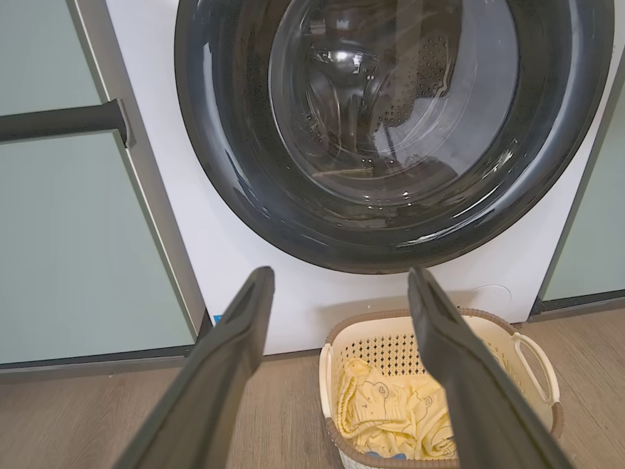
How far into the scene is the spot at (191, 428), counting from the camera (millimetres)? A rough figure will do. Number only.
67

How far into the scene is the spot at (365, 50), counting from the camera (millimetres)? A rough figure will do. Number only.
402

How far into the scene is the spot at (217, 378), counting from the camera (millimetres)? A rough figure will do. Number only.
76

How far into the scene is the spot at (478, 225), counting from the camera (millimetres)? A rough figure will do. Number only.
478

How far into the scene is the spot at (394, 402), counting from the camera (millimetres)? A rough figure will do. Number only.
506

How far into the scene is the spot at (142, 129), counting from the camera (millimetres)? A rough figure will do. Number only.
447

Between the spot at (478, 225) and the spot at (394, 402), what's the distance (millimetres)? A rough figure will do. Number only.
283

